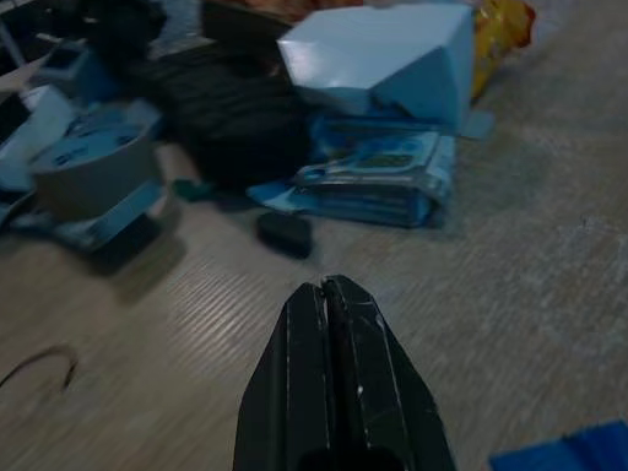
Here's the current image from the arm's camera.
Operator: How far away does the blue packet at (377, 166) sit from the point where this was shot, in cm?
Robot: about 30.0 cm
Operator: Is the surface at (297, 223) less than 50 cm away from where the picture was taken? Return a boolean.
Robot: true
Operator: Would the surface at (442, 236) be farther from the viewpoint than the surface at (415, 393)? Return a boolean.
Robot: true
